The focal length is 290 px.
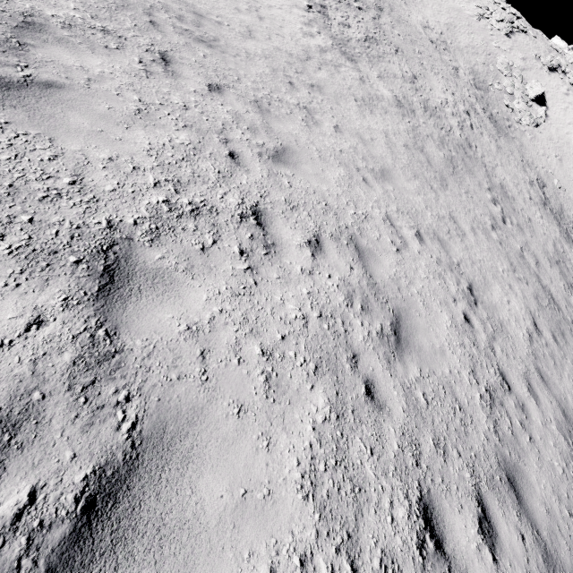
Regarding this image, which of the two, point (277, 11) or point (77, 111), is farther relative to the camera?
point (277, 11)

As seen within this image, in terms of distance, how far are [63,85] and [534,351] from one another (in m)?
11.0

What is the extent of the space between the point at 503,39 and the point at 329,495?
5268cm

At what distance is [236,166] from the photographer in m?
4.73

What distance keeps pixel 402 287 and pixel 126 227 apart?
4.78 m

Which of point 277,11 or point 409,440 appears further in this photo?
point 277,11

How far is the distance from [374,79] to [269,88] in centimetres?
900

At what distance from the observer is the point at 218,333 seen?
9.30 ft

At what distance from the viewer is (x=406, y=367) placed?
4.24 meters

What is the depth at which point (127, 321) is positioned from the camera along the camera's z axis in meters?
2.43

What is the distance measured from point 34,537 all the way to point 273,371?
1.92m

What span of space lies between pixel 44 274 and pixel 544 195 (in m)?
31.2

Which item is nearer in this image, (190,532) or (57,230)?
(190,532)

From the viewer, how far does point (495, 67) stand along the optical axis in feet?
105

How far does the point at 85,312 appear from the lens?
2.30m

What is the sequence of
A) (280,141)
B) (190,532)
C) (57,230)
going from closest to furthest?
(190,532) < (57,230) < (280,141)

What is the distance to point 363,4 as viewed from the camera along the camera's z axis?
1952 centimetres

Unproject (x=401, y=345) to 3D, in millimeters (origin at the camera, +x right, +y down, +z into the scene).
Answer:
(1805, 920, 4496)

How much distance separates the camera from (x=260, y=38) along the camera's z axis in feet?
32.0

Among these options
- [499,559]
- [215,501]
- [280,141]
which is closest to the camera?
[215,501]

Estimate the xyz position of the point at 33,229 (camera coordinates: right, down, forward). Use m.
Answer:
(-2.15, -0.48, 2.44)

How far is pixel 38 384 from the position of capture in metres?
1.91

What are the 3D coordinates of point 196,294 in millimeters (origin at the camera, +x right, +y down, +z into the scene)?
(-927, 78, 2953)
